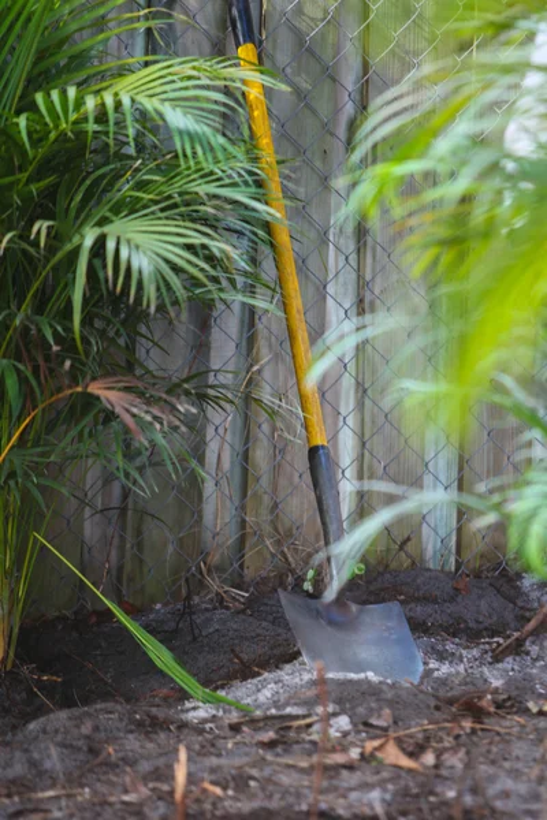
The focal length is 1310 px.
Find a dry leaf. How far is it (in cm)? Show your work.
Pixel: (391, 755)
Edge pixels: (367, 741), (421, 770)
Size in the image = sqrt((421 - 367)^2 + (770 - 741)^2) = 61 px
Real size: about 7.1 cm
Depth = focal length * real size / size in the image = 1310 * 7.1 / 61 = 152.5 cm
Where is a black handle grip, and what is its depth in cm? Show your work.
Pixel: (326, 492)
Edge pixels: (317, 444), (334, 543)
Size in the image = sqrt((334 - 317)^2 + (543 - 444)^2) = 100 px
Real size: about 16.1 cm
Depth = focal length * real size / size in the image = 1310 * 16.1 / 100 = 210.9 cm
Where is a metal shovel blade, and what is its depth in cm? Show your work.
Pixel: (354, 638)
Edge pixels: (286, 615), (420, 659)
Size in the image = sqrt((420 - 286)^2 + (659 - 615)^2) = 141 px
Real size: about 21.5 cm
Depth = focal length * real size / size in the image = 1310 * 21.5 / 141 = 199.8 cm
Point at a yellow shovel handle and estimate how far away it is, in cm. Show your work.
Pixel: (282, 250)
Edge pixels: (246, 43), (317, 444)
Size in the image = sqrt((317 - 246)^2 + (444 - 43)^2) = 407 px
Real size: about 65.8 cm
Depth = focal length * real size / size in the image = 1310 * 65.8 / 407 = 211.8 cm
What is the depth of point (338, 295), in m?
2.399
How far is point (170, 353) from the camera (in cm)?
230.3
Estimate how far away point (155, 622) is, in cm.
219.7
